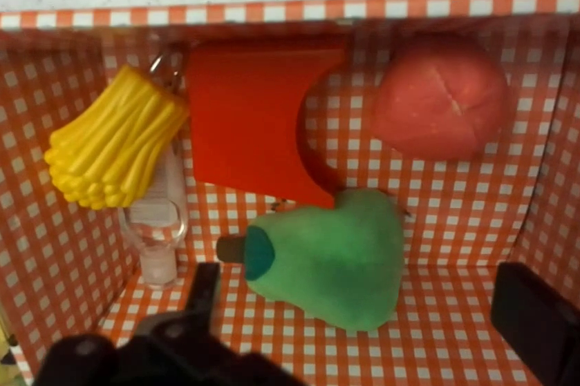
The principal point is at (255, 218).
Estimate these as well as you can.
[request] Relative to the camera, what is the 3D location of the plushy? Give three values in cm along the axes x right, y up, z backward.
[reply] (3.2, -1.9, -22.7)
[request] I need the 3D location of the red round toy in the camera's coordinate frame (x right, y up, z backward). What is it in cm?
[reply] (7.0, 4.4, -18.7)
